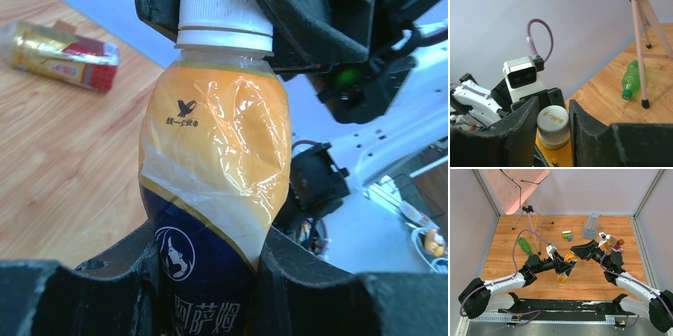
A straight line from the red-label amber bottle at (60, 56) to the spot at (240, 94) would be 431 millimeters long.
Comparing the red-label amber bottle at (60, 56) with the spot at (104, 17), the nearer to the camera is the red-label amber bottle at (60, 56).
Along the camera's viewing axis, the spot at (303, 108) is 731 millimeters out.
The spot at (240, 94) has a depth from the camera of 82 millimeters.
Checking the spot at (353, 112) against the spot at (326, 178), the farther from the camera turns out to be the spot at (326, 178).
